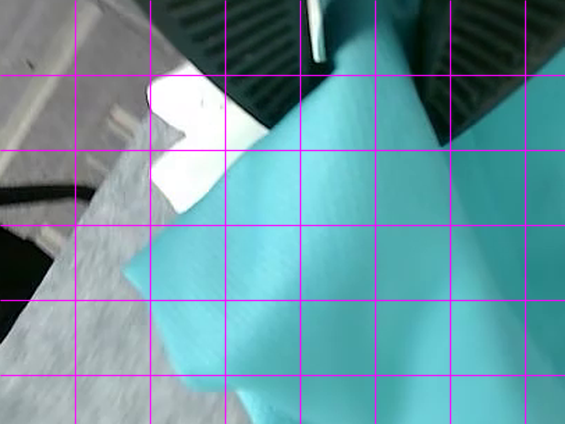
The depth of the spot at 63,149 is 44.2 inches.
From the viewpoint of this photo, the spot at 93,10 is 43.9 inches away.
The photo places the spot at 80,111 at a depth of 43.7 inches.
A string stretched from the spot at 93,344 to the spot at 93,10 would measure 37.0 inches.
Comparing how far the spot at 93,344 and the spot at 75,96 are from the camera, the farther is the spot at 75,96.
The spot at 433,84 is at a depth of 4.2 inches.
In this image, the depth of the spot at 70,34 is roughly 44.2 inches.
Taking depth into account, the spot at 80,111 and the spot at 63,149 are 2.8 inches apart.
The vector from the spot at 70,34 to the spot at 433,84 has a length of 44.1 inches.
